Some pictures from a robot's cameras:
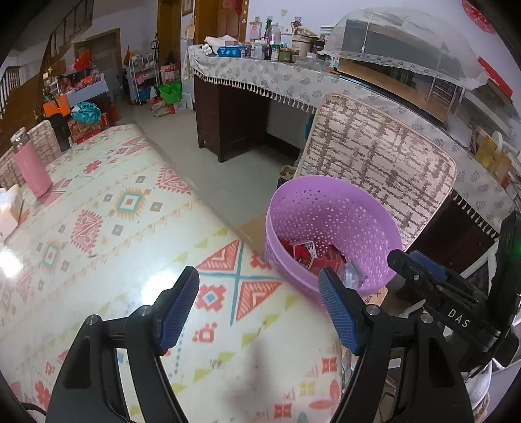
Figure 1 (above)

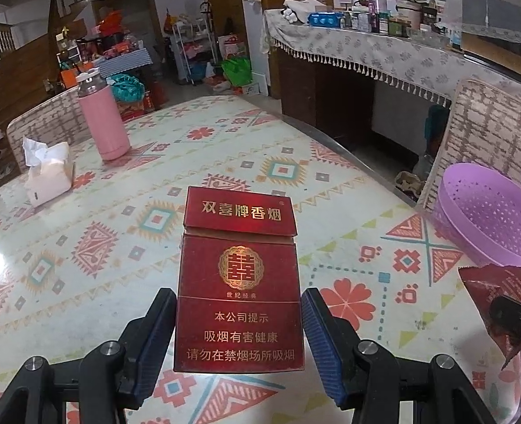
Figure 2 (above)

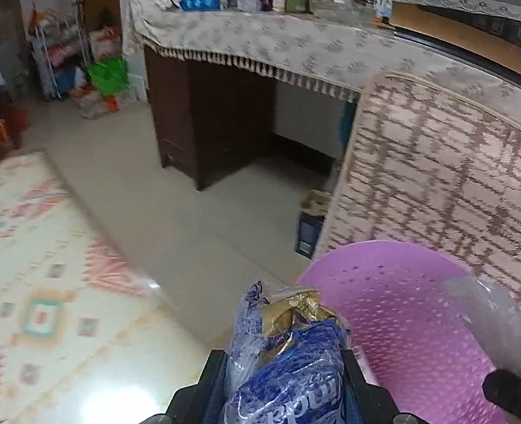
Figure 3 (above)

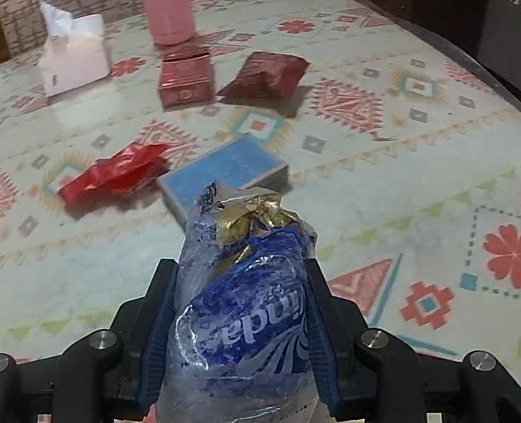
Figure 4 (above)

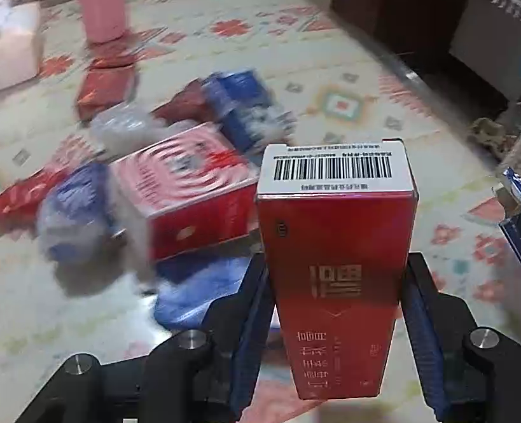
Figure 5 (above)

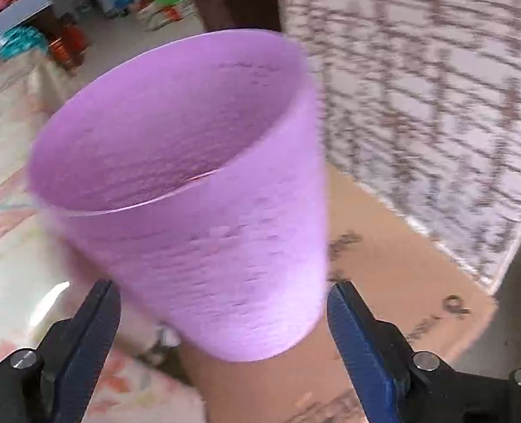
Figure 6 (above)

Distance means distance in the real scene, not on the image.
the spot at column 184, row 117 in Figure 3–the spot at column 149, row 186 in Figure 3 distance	48.4cm
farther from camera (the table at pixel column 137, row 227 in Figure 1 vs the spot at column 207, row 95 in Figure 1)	The spot at column 207, row 95 in Figure 1
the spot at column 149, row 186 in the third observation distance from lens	174.1cm
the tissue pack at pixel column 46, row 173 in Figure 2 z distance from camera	38.0cm
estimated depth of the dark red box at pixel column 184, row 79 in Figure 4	35.9cm
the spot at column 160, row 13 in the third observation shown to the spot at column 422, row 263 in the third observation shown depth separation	93.0cm
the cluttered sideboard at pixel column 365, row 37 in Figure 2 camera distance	94.0cm
